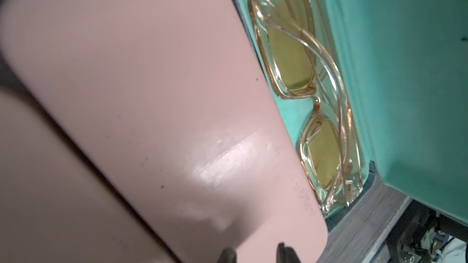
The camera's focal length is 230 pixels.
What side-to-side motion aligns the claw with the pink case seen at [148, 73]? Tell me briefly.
Taken left-right from the claw, the pink case seen at [148, 73] is located 3.3 cm left.

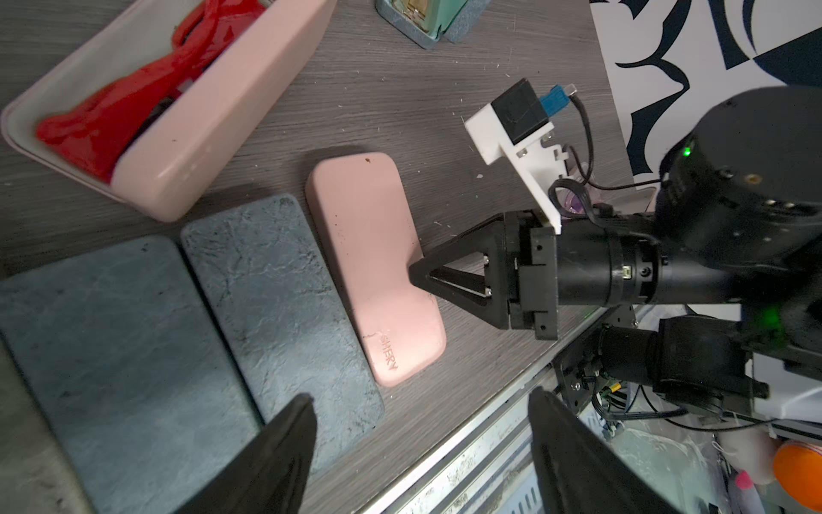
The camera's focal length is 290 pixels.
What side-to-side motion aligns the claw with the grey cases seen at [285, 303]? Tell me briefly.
Taken left-right from the claw, the grey cases seen at [285, 303] is located 8.0 cm left.

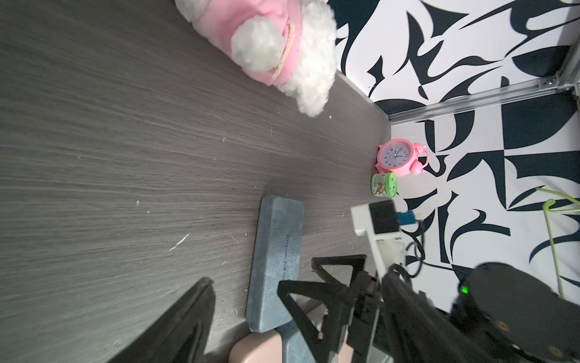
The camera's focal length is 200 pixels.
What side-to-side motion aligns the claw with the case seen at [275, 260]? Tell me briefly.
Taken left-right from the claw, the case seen at [275, 260] is located 2.6 cm left.

